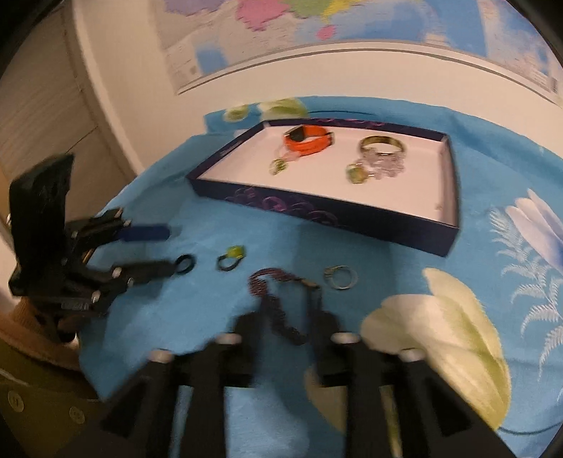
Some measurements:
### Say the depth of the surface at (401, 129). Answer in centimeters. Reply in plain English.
The depth of the surface at (401, 129) is 24.2 centimetres.

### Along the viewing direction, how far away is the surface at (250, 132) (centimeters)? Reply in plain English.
The distance between the lens and the surface at (250, 132) is 34.0 centimetres.

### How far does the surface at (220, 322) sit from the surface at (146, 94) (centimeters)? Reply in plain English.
The distance of the surface at (146, 94) from the surface at (220, 322) is about 92.7 centimetres.

